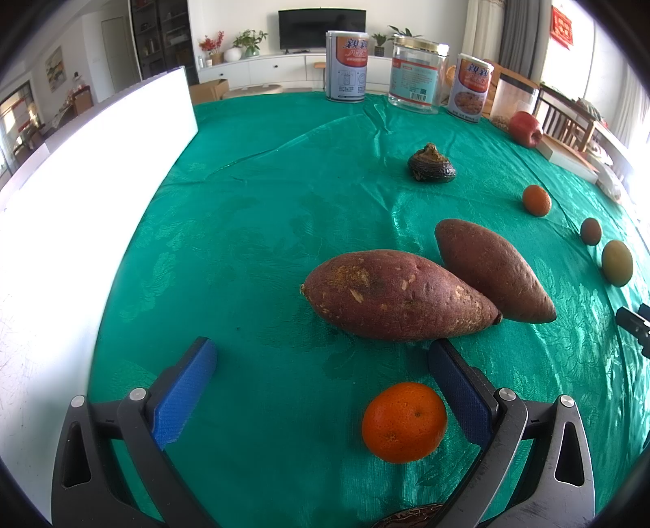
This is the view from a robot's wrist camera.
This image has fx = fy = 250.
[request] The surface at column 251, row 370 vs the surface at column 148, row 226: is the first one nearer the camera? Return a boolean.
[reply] True
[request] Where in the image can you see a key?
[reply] No key visible.
